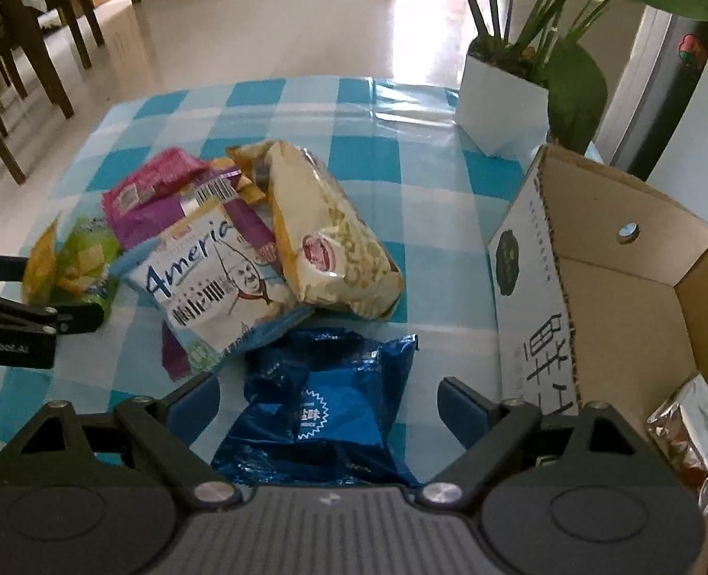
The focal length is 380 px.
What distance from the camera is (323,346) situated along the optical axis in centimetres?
17.7

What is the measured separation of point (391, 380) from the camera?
6.31 inches

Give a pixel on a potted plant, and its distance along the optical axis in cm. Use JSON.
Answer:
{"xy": [503, 110], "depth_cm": 26.2}

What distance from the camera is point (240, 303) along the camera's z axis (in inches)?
6.81

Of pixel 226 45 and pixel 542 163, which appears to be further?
pixel 226 45

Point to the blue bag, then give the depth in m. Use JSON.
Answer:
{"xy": [326, 401], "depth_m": 0.142}

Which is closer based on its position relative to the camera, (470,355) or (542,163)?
(542,163)

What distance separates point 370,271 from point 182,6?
2.25 m

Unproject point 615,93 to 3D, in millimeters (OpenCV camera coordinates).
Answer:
(301, -218, 321)

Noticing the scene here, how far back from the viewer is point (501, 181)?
0.29 m

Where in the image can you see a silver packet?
[695,427]

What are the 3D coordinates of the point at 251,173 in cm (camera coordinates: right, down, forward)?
(-6.0, -6.8, 21.6)

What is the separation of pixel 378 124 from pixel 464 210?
0.12 metres

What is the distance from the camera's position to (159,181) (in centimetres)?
24.1

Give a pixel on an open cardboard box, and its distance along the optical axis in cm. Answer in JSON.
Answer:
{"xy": [602, 298], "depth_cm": 22.8}

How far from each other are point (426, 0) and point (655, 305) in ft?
6.41

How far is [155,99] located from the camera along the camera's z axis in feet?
1.18

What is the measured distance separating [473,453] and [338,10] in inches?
69.59

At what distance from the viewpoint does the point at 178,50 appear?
1.14m

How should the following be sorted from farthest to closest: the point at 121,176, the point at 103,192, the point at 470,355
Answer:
the point at 121,176 > the point at 103,192 > the point at 470,355

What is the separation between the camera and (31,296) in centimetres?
19.2
